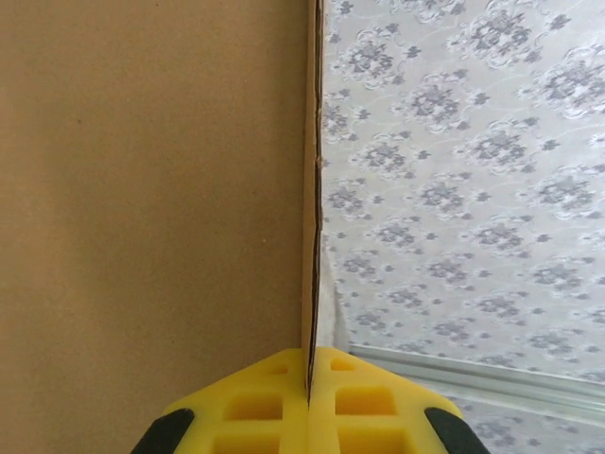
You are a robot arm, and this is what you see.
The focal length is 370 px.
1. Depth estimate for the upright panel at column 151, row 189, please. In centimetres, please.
Close to 13.6 cm.
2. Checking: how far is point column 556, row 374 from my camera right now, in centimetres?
Around 53.3 cm.
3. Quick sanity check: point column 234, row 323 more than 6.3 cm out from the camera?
yes
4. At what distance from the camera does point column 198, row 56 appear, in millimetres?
130 mm.
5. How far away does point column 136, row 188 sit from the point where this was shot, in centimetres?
The camera is 13.8 cm from point column 136, row 188.
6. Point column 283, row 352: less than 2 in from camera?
no
